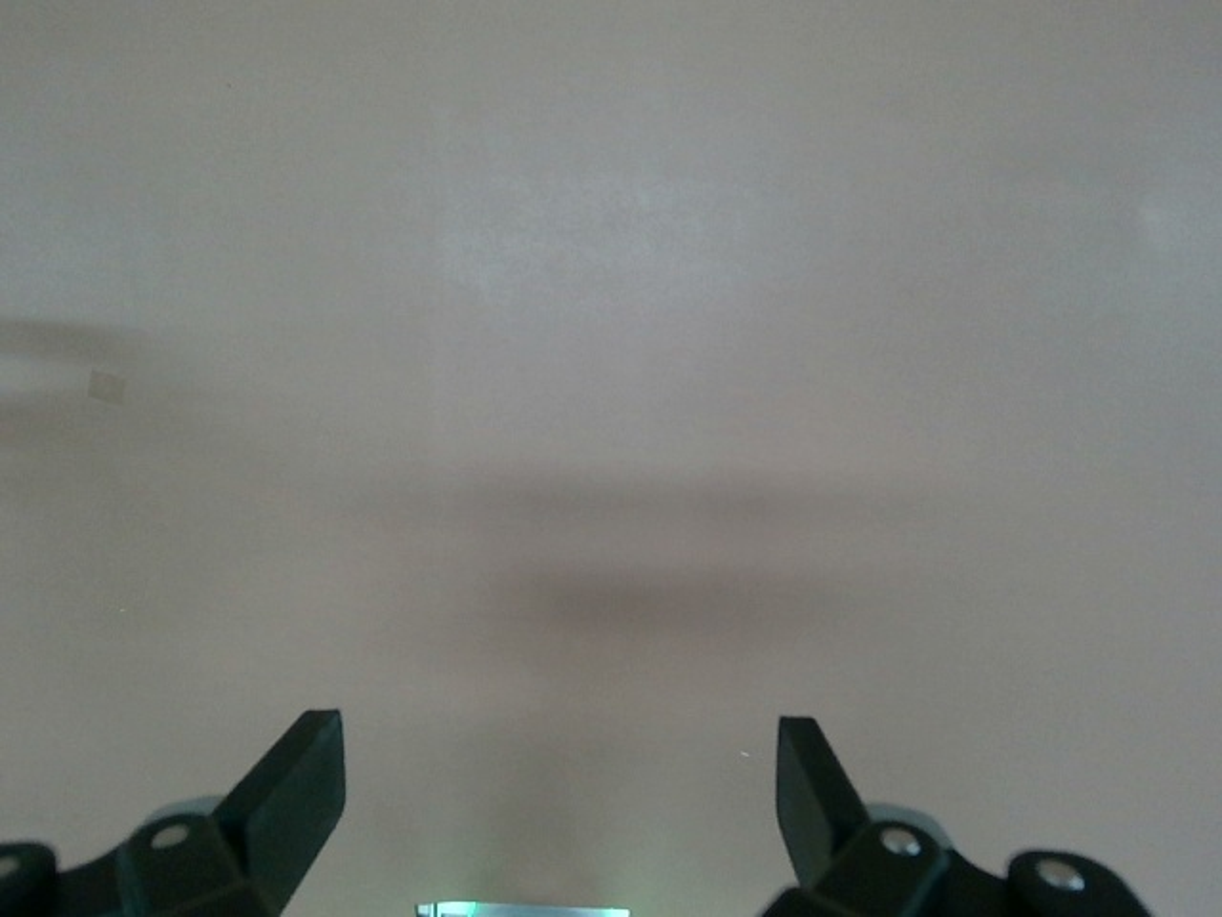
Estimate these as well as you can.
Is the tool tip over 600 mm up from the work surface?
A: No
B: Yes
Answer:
A
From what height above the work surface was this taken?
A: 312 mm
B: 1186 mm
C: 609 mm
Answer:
C
